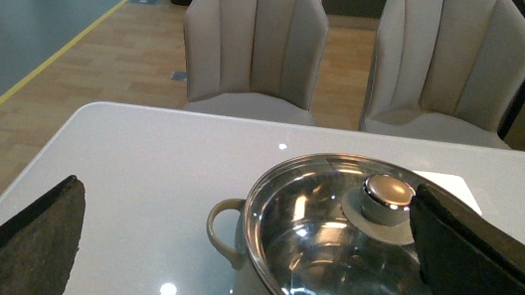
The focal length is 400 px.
If the hand keeps moving straight where it points, how far until the fingertips are level with the pot seen at (325, 263)? I need it in cm. Format: JSON Answer: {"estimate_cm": 22.1}
Work out how much the end effector should move sideways and vertically to point at the pot seen at (325, 263). I need it in cm. Format: JSON Use signs: + is right and up. Answer: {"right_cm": 12.3, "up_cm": -30.4}
